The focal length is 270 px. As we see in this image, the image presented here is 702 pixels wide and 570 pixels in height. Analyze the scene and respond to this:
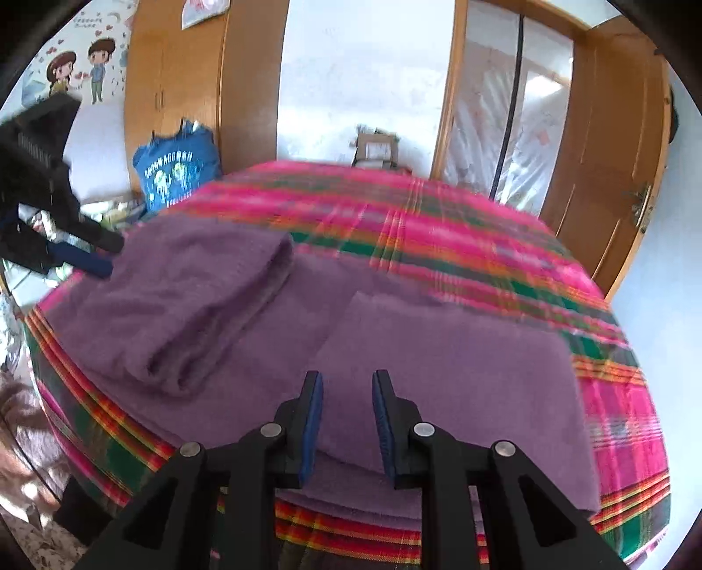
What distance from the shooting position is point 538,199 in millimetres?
1716

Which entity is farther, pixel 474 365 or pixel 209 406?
pixel 474 365

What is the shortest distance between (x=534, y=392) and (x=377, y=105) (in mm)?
1757

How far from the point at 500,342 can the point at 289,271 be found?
7.64 inches

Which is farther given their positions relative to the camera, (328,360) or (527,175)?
(527,175)

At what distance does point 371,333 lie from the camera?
0.625 ft

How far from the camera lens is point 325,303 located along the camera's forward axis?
0.721 ft

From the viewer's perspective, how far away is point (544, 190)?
164.9 centimetres

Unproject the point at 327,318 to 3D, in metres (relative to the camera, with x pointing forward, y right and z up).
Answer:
(0.207, -0.016, -0.008)

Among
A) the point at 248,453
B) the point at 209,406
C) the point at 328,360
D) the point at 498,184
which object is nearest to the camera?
the point at 248,453

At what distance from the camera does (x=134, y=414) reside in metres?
0.12

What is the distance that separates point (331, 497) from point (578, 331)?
0.34m

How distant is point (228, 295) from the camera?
181 mm

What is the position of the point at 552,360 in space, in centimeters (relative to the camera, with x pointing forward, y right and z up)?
(17.9, 17.4, -4.5)

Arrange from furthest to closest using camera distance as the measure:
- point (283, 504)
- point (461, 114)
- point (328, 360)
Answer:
point (461, 114), point (328, 360), point (283, 504)

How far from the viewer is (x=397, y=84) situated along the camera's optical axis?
3.941ft

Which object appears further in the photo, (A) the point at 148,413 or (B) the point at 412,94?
(B) the point at 412,94

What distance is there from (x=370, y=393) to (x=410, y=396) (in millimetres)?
24

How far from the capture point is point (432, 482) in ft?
0.20

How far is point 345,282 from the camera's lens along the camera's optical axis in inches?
9.62

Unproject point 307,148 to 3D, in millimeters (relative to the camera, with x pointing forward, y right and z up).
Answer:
(1599, -281, 1091)

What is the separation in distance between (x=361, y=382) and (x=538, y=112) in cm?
239.8

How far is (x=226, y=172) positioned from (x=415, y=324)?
1466 millimetres
